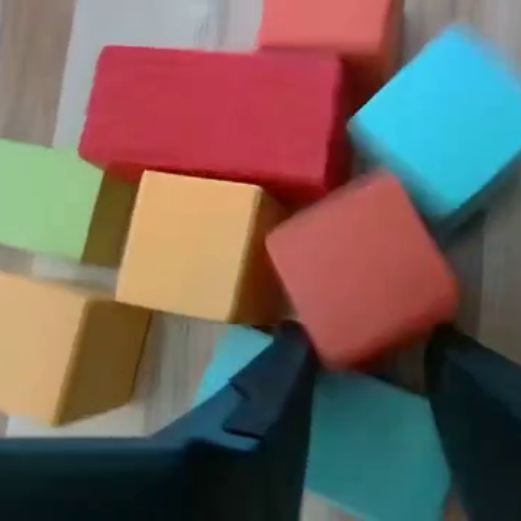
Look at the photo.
Which way must you shift to be aligned with the light blue cube at column 453, row 123: left or right? Reply in plain English.

Right, no doubt.

Which is closest to the pincers, the red bar at column 219, row 115 or the red cube at column 363, row 271? Reply in plain English.

The red cube is nearest.

how much do i slide the jaws over and up or down so they're lined up on the light green bar at column 5, row 194
(in m) Round it. Reply in plain English.

Move the gripper 0.09 metres left and 0.03 metres up.

Before grasping, in my camera's picture, do I need to go up or down to point straight at the light blue cube at column 453, row 123? Reply in plain English.

Direction: up.

